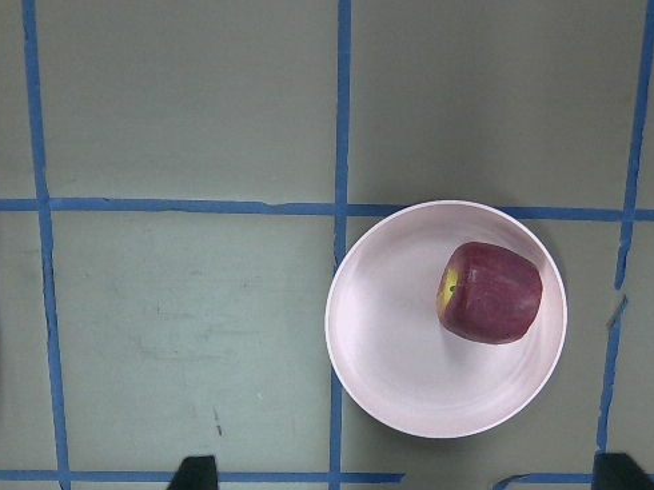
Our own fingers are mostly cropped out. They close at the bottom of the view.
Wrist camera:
Q: To grab the wide pink plate at (433, 383), do I steer left or right?
A: right
Q: Forward gap along the gripper's pointing direction between gripper tips and the wide pink plate at (433, 383), in millimeters?
A: 369
Q: how far sideways is the apple at (489, 293) from the tool tip
I need it in millimeters. Use signs: + is left.
A: -75
Q: Is the gripper going to be short of the apple at (489, 293) even after moving 600 mm in the direction it points? (Y/N)
A: N
